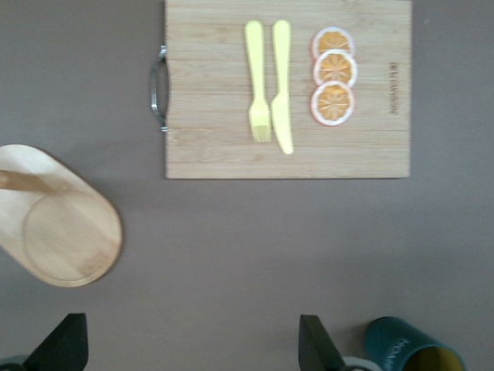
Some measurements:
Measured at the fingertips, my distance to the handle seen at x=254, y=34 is 41.2 cm.
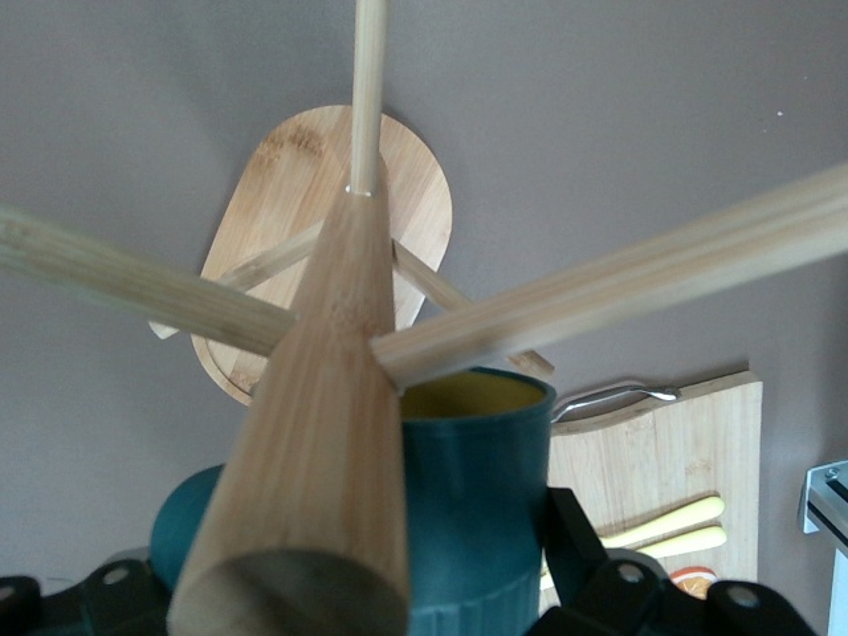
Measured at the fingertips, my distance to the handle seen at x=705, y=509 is 36.7 cm.
